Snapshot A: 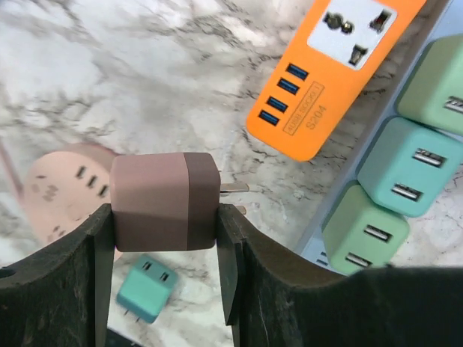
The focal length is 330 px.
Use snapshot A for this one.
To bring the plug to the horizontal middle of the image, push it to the left.
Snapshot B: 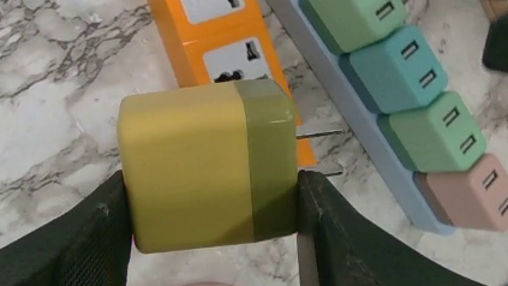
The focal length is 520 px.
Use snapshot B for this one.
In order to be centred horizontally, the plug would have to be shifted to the left.
